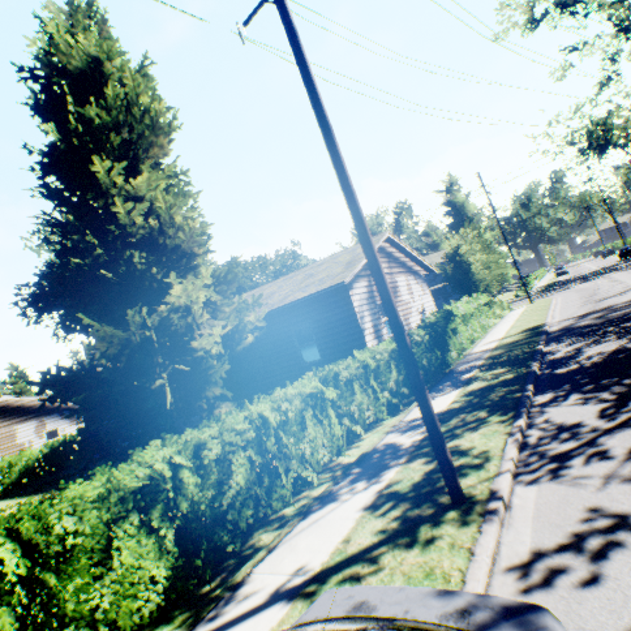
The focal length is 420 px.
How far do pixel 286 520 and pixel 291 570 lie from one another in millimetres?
1968

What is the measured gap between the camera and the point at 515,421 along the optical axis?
345 inches

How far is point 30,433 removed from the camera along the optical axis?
29941 millimetres

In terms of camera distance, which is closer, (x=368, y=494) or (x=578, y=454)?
(x=578, y=454)

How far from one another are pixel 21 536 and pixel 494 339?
67.6 ft

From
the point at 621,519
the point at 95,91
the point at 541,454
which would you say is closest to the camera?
the point at 621,519

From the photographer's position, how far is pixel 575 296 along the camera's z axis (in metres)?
30.3

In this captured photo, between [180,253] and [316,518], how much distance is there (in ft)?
39.6

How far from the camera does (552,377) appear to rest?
11.6 m

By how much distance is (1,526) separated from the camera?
5436 mm

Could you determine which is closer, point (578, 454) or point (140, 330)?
point (578, 454)

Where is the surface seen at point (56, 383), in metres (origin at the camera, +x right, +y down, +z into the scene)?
(-9.00, 2.32, 14.47)

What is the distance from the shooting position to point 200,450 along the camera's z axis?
6906 mm

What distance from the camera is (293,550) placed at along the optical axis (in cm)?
644

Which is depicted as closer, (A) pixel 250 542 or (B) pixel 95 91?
(A) pixel 250 542

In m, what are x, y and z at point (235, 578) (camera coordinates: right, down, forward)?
(-1.14, 3.64, 6.19)

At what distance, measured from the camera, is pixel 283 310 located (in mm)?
17659

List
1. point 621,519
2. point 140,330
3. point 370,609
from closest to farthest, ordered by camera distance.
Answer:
point 370,609 < point 621,519 < point 140,330

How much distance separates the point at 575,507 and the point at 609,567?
3.91 feet

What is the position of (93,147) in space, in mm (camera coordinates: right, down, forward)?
(-8221, -6216, 14633)

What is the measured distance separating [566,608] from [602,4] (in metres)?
30.9

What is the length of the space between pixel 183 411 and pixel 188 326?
306 centimetres

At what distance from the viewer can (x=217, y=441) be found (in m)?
7.01
